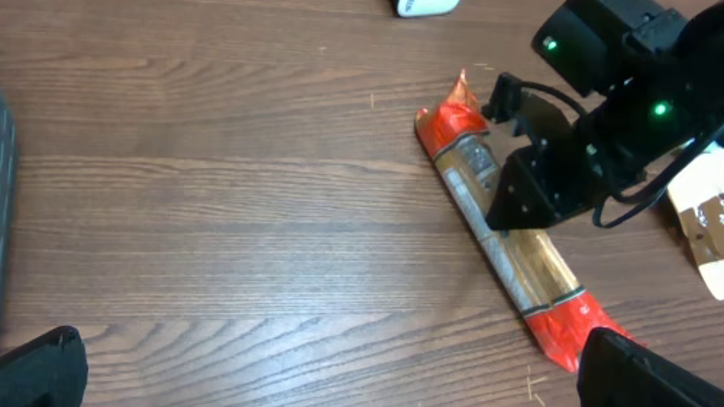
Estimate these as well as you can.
| sensor-to-pixel column 120, row 52 distance (millimetres) | 486 |
| camera range gap pixel column 358, row 141 over pixel column 122, row 364 (millimetres) | 138 |
| pixel column 26, row 118 depth (millimetres) | 434 |
| pixel column 194, row 212 depth (from camera) (millimetres) | 444 |
